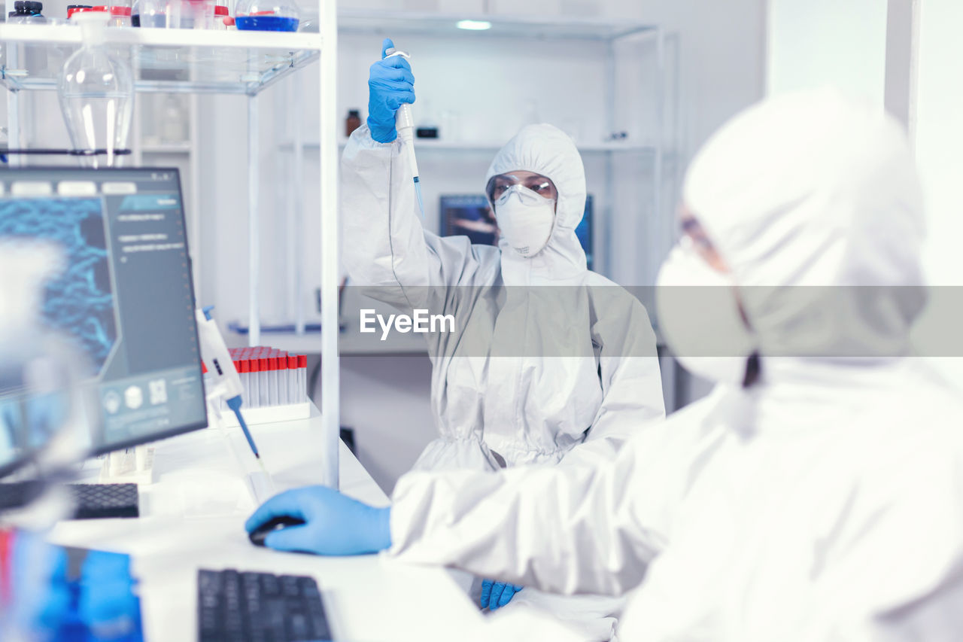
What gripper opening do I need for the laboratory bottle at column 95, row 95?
0.09 metres.
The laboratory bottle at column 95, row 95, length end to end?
0.20 metres.
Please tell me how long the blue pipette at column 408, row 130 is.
0.26 metres.
